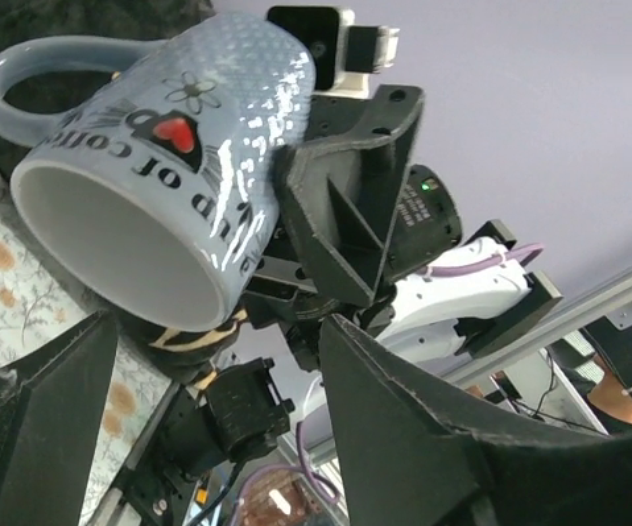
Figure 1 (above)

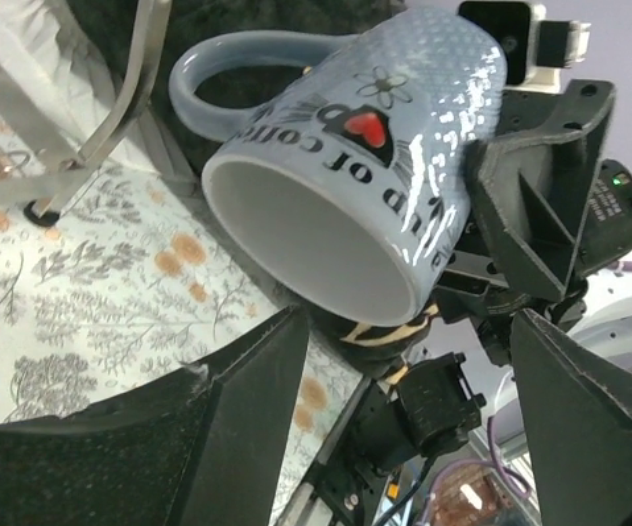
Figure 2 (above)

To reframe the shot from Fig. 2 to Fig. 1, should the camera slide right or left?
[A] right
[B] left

A

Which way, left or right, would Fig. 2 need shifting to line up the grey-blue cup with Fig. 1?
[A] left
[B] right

A

